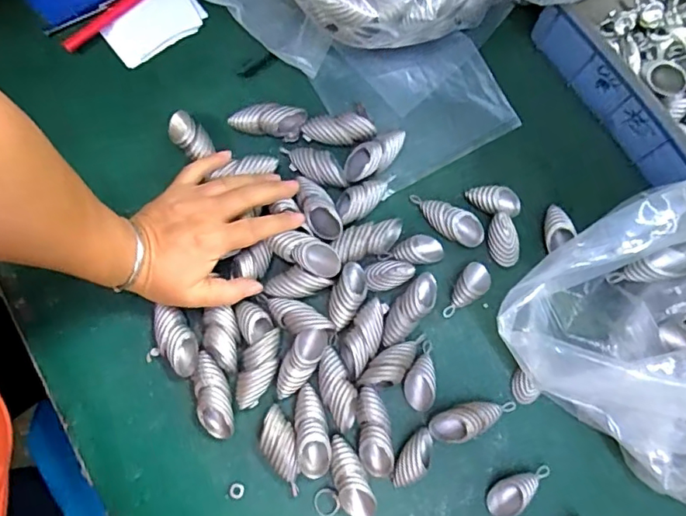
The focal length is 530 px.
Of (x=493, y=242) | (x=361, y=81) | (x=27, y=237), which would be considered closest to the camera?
(x=27, y=237)

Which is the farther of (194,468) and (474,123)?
(474,123)

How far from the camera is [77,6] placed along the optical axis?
0.500 metres

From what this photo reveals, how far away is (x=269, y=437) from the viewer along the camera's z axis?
40.2cm

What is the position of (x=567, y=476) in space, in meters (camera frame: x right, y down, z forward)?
(0.182, 0.177, 0.426)

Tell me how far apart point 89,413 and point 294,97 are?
326 millimetres

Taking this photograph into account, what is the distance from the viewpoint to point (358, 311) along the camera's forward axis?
0.433 metres

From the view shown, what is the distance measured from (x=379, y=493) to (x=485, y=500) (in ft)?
0.278

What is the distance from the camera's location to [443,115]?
1.601ft

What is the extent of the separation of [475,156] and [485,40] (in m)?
0.117

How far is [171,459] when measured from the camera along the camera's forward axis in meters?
0.418

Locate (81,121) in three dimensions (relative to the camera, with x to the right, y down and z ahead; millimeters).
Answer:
(-235, -123, 473)

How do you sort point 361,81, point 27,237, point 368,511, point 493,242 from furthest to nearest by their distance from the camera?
point 361,81, point 493,242, point 368,511, point 27,237

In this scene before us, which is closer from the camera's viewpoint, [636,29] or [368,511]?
[368,511]

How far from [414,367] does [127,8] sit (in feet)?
1.388

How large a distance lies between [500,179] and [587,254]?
0.148 metres

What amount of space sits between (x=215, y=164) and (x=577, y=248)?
28.8 centimetres

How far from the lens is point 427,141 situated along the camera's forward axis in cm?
48.5

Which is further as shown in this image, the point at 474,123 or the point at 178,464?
the point at 474,123

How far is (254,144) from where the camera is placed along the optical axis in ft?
1.570

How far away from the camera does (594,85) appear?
0.462 meters

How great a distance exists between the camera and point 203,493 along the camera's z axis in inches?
16.20

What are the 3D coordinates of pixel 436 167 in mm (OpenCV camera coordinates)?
(86, -83, 481)
